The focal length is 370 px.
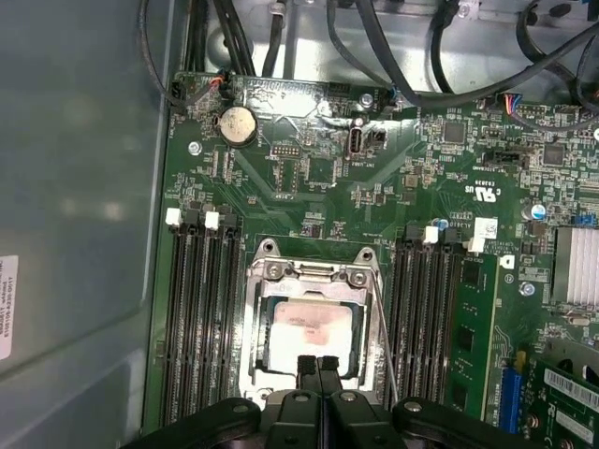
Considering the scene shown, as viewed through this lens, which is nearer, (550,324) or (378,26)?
(378,26)

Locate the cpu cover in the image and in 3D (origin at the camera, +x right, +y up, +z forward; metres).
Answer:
(256,327), at (-0.022, -0.055, 0.206)

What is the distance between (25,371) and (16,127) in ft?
0.246

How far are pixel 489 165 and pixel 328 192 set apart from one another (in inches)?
3.67

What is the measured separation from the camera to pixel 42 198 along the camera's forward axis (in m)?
0.117

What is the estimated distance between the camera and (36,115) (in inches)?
4.37

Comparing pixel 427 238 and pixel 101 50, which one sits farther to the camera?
pixel 427 238

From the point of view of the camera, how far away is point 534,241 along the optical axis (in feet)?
0.687

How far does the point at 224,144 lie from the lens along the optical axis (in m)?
0.210

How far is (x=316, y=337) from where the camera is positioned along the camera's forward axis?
20.1cm

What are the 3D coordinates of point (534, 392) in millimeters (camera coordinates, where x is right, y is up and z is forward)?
(121, -83, 187)

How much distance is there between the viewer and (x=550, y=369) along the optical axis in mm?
177

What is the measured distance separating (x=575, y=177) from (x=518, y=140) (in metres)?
0.039

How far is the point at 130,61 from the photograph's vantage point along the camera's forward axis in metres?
0.165

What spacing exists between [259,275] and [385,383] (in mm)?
93

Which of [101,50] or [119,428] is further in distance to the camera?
[119,428]

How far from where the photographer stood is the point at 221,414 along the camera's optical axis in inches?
3.97

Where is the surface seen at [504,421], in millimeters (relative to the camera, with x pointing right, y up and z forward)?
(115, -108, 205)
